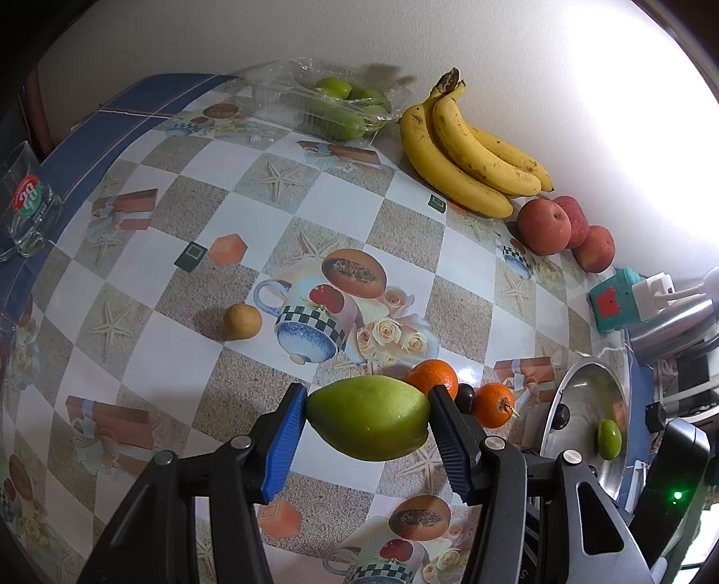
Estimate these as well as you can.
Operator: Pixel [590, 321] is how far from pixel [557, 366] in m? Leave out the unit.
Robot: 0.135
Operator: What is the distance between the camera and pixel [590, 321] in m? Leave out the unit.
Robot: 0.308
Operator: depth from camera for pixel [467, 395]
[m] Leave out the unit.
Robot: 0.190
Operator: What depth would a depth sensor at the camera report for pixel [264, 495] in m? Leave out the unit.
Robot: 0.059
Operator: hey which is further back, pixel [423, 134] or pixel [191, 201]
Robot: pixel [423, 134]
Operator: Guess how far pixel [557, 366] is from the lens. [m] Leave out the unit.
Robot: 0.256
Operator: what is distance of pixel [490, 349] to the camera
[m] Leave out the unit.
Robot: 0.235
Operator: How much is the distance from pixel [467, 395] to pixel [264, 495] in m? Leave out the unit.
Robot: 0.167
